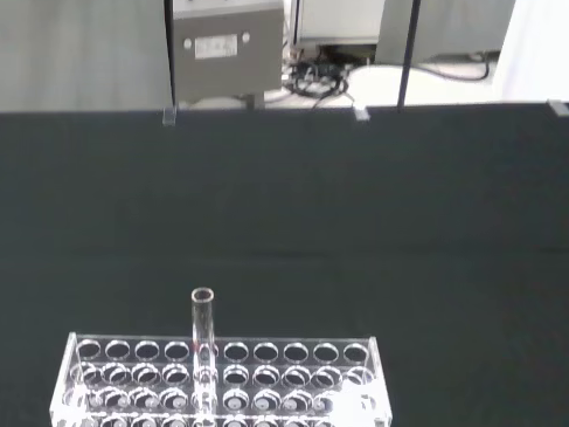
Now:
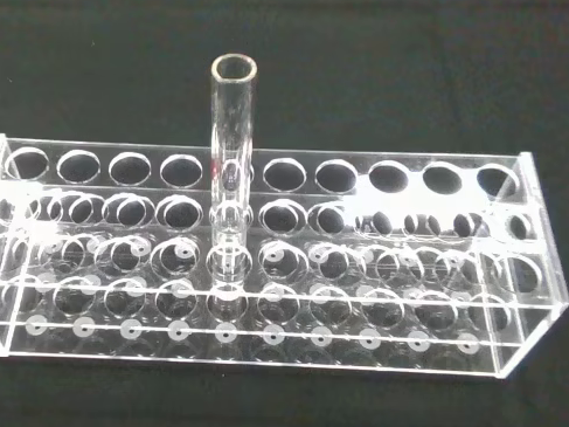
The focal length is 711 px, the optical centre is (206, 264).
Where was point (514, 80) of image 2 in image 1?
[388, 295]
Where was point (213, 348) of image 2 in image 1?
out of view
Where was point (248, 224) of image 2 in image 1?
[216, 380]
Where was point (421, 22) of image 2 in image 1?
[329, 260]
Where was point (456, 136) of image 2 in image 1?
[350, 330]
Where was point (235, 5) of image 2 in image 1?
[210, 251]
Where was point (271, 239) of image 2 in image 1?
[230, 389]
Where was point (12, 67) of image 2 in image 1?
[67, 293]
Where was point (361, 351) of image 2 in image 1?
out of view
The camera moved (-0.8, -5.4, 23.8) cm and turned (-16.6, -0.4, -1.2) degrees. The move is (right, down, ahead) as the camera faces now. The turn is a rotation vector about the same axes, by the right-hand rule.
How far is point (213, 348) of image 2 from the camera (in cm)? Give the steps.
Same point in image 1: out of view, so can't triangulate
Depth by eye ≈ 35.7 cm
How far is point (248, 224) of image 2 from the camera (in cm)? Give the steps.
Same point in image 1: (216, 380)
Lens distortion: small
With the camera's turn undone = (216, 380) rotated by (16.6, 0.4, 1.2) degrees = (221, 173)
Parallax in y = 173 - 224 = -51 px
Pixels from centre = 173 - 264 = -91 px
Depth = (focal length * move down - pixels from centre * move ahead) / parallax = (711 * (-5.4) - (-91) * 23.8) / (-51) = (-3839.4 - (-2165.8)) / (-51) = -1673.6 / (-51) = 32.8 cm
